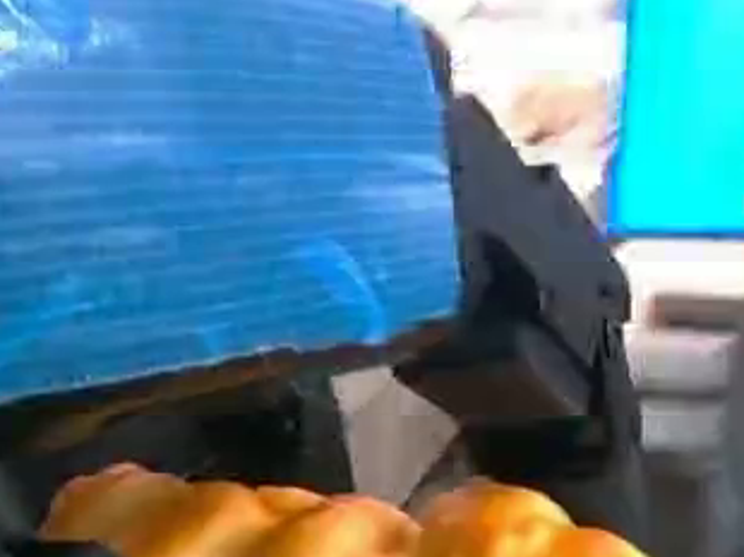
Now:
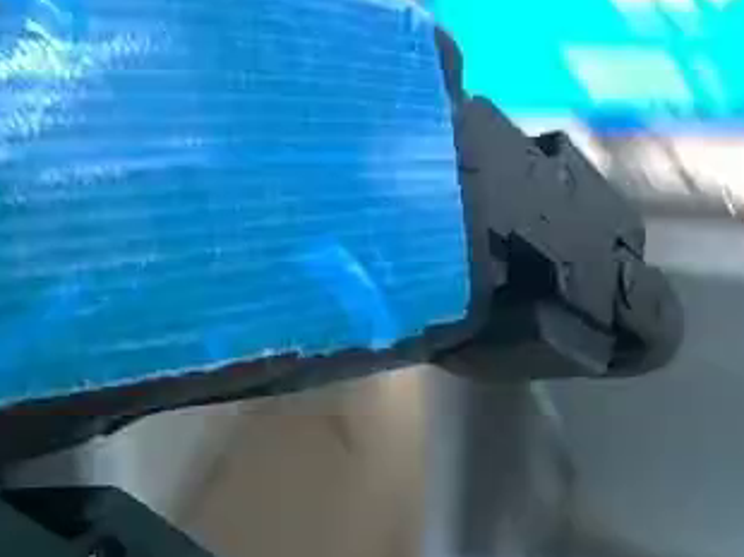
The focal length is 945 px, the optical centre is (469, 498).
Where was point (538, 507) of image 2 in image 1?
out of view
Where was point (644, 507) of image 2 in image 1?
out of view
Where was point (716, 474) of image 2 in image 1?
out of view
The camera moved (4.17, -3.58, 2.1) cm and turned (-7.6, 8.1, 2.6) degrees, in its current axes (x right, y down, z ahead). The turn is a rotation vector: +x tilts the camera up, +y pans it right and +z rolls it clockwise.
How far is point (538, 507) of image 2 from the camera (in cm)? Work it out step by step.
Same point in image 1: out of view, so can't triangulate
Estimated depth ≈ 117.2 cm
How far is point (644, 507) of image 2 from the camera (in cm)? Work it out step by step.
Same point in image 1: out of view, so can't triangulate
Estimated depth ≈ 110.7 cm
